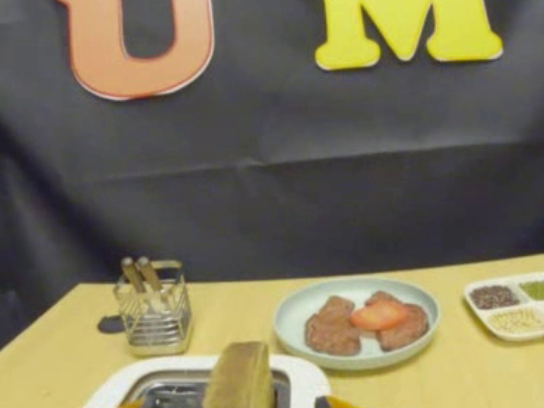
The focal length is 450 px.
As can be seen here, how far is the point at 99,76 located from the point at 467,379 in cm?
80.0

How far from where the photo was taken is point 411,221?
2.646 ft

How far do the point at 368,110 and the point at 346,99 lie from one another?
4.6 centimetres

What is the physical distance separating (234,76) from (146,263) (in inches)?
17.62

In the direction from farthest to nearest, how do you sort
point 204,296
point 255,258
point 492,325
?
point 255,258 → point 204,296 → point 492,325

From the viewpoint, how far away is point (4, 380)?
18.00 inches

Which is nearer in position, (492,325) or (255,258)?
(492,325)

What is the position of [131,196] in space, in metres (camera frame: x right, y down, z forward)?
(-0.260, -0.016, 0.815)

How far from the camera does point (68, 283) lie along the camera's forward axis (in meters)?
0.856

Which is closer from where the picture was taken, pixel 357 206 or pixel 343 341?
pixel 343 341

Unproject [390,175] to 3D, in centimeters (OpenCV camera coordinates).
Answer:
(21.1, -5.9, 79.2)

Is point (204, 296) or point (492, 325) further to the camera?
point (204, 296)

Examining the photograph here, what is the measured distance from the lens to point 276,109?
2.558 ft

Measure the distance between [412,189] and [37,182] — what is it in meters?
0.715

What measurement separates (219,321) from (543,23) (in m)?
0.855

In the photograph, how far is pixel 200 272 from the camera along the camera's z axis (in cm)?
84.1

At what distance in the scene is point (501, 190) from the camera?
784 mm

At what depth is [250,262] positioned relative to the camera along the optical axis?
32.86 inches

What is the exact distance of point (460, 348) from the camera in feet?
1.521

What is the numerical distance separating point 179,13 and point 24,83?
33.4 centimetres

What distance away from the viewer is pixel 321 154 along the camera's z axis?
0.791 m

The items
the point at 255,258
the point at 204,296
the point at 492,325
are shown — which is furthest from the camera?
the point at 255,258

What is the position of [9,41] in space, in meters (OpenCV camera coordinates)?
(-0.512, -0.366, 0.725)
